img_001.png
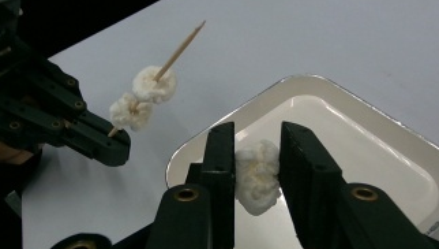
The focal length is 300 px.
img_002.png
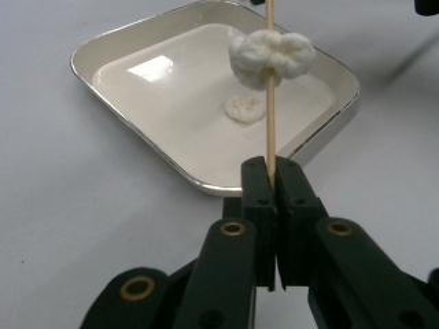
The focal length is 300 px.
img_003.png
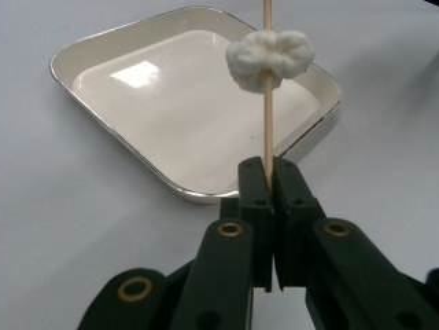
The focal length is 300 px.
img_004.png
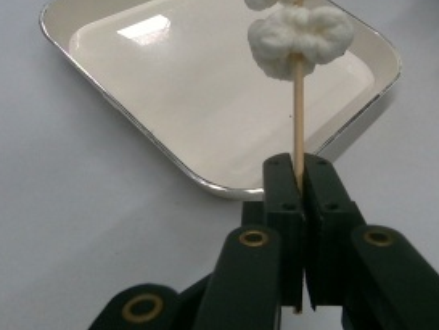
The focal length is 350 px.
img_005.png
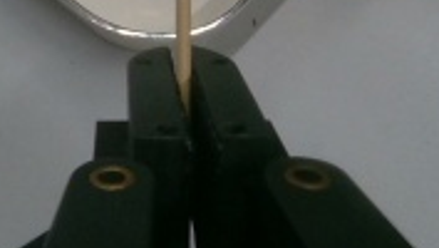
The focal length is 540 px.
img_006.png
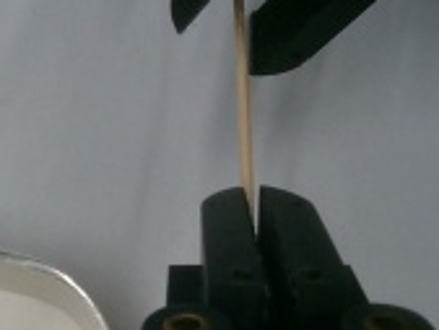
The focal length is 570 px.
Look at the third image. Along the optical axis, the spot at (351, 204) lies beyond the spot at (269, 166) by 7.3 cm.
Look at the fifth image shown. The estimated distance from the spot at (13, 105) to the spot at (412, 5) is 13.3 cm.
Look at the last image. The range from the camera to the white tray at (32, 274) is 13.8 cm.
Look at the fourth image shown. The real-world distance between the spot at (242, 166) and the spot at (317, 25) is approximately 7.8 cm.
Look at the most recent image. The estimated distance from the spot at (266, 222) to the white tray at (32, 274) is 7.2 cm.
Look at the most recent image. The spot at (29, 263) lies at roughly 13.5 cm from the camera.
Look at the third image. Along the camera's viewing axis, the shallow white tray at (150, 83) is 20.9 cm out.
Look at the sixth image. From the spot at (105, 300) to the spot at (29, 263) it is 2.5 cm.
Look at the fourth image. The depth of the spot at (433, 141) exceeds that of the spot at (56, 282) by 5.6 cm.
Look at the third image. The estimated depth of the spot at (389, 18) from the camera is 34.9 cm.
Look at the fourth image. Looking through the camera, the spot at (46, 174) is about 14.9 cm away.
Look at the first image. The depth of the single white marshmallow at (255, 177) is 8.9 cm.
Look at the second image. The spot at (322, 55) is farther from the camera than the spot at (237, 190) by 7.8 cm.
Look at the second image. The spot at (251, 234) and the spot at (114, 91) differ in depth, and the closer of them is the spot at (251, 234).
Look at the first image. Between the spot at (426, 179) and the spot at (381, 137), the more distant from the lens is the spot at (381, 137).
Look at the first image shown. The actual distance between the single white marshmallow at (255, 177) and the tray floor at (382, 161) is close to 14.2 cm.
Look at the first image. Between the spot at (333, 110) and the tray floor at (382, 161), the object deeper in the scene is the spot at (333, 110).
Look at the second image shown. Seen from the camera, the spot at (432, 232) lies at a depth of 15.8 cm.
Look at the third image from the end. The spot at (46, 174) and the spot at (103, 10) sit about 10.4 cm from each other.
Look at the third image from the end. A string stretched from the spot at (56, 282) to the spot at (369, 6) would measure 26.4 cm.
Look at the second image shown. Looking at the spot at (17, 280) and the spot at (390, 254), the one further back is the spot at (390, 254).
